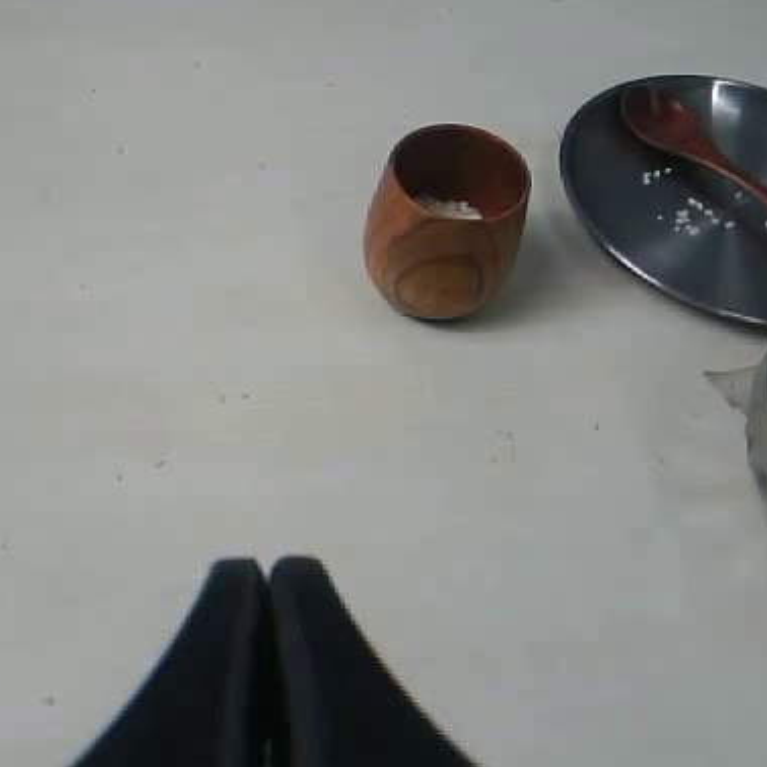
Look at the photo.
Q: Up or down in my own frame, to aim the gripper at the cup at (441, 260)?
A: down
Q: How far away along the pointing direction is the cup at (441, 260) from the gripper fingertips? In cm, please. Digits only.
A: 34.4
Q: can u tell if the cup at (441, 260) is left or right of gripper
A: right
